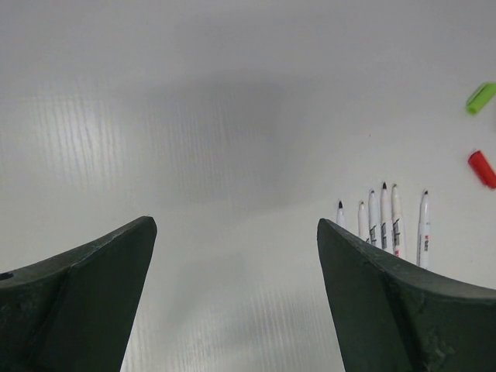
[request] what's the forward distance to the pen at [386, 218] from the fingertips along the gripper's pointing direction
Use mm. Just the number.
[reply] 81
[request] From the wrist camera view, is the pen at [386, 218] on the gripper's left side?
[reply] No.
